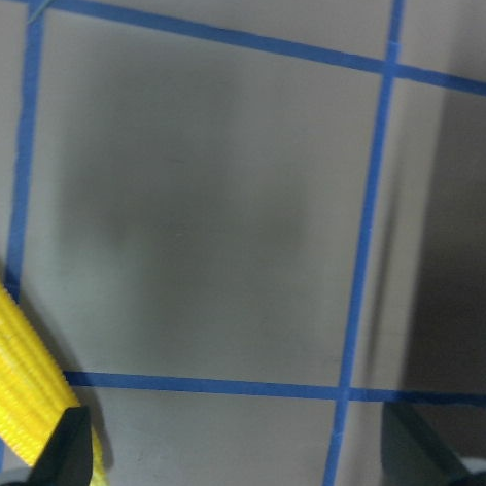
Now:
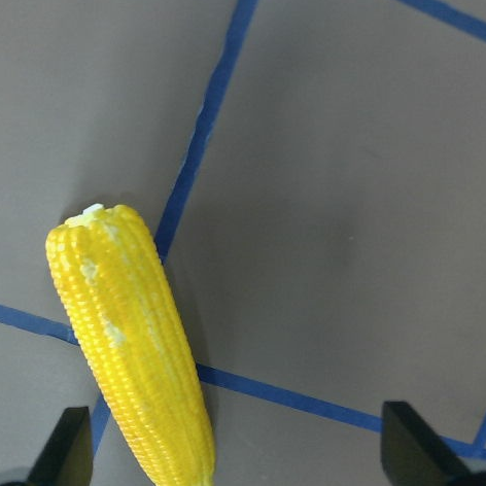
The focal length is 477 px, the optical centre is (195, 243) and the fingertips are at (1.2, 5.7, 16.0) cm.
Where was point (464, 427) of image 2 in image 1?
[327, 373]
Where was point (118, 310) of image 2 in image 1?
out of view
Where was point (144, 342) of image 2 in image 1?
out of view
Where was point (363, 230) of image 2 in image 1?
[187, 224]
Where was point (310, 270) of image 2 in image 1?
[149, 268]
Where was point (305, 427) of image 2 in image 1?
[185, 405]
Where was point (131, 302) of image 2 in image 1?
out of view
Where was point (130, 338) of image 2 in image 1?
out of view
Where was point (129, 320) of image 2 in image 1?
out of view
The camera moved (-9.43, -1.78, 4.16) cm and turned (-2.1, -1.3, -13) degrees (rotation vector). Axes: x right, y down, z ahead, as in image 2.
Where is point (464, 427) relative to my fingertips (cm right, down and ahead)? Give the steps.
Match in image 1: (327, 373)
Lens distortion: small
Without the rotation = (327, 373) rotated by (2.1, 1.3, 13) degrees = (307, 383)
Disparity in x = 307 − 464 = -157 px
Pixels from centre = 307 − 195 = 112 px
Depth = (focal length × move right − pixels from centre × move ahead) ÷ disparity = (477 × (-9.43) − 112 × 4.16) ÷ (-157) = (-4498.11 − 465.92) ÷ (-157) = -4964.03 ÷ (-157) = 31.6 cm
Right of the camera = (x − centre x) × depth ÷ focal length = (464 − 195) × 31.6 ÷ 477 = 17.8 cm
Down from the camera = (y − centre y) × depth ÷ focal length = (427 − 243) × 31.6 ÷ 477 = 12.2 cm
From the fingertips = (right, down, depth) − fingertips = (17.8, 12.2, 31.6) − (1.2, 5.7, 16.0) = (16.6, 6.5, 15.6) cm
Between the fingers? no
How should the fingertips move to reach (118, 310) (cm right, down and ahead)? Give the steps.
Match in image 1: out of view, so can't triangulate
Depth ≈ 23.5 cm
Right of the camera = (x − centre x) × depth ÷ focal length = (118 − 195) × 23.5 ÷ 477 = -3.8 cm
Down from the camera = (y − centre y) × depth ÷ focal length = (310 − 243) × 23.5 ÷ 477 = 3.3 cm
From the fingertips = (right, down, depth) − fingertips = (-3.8, 3.3, 23.5) − (1.2, 5.7, 16.0) = (-5.0, -2.4, 7.5) cm
Between the fingers? no
